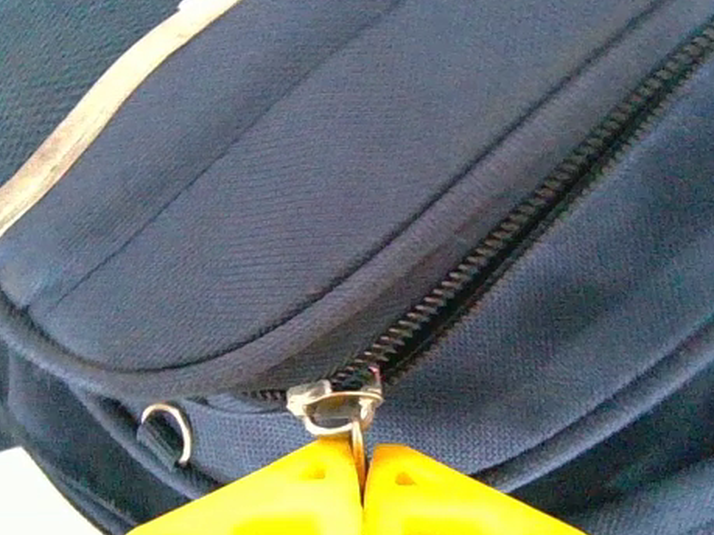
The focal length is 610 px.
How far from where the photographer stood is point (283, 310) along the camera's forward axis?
3.71 inches

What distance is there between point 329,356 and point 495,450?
0.038 m

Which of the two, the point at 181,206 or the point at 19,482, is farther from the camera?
the point at 19,482

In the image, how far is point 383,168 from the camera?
9.5 centimetres

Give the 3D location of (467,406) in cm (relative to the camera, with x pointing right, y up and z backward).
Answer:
(2.0, -2.5, -11.2)

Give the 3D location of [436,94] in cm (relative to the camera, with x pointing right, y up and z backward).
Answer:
(1.3, 2.8, -9.6)

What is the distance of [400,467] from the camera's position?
8.3 centimetres

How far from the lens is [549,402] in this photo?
111 mm

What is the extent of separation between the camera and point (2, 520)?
0.230 metres

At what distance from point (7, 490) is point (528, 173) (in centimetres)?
23.2

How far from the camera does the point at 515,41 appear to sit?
95 mm

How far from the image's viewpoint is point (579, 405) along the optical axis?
0.362ft

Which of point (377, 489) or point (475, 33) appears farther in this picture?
point (475, 33)

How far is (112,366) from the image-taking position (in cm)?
10.0

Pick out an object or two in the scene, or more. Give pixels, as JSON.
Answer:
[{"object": "closed zipper", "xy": [563, 174]}]

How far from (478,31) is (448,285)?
0.041 meters

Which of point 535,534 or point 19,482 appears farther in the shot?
point 19,482
